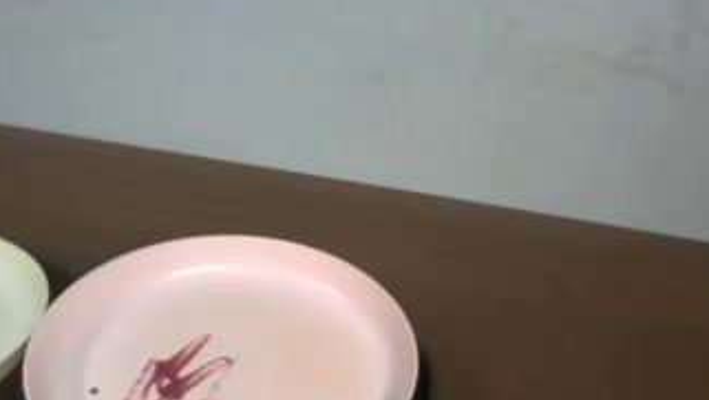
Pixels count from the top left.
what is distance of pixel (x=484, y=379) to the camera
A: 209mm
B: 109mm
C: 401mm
C
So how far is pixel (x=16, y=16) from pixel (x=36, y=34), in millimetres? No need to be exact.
21mm
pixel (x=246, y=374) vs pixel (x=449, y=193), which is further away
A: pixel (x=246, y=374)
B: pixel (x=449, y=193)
B
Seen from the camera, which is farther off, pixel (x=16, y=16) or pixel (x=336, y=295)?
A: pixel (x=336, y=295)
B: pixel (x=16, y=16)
B
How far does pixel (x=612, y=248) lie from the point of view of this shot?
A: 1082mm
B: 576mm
B
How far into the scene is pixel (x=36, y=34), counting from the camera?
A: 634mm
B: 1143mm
A
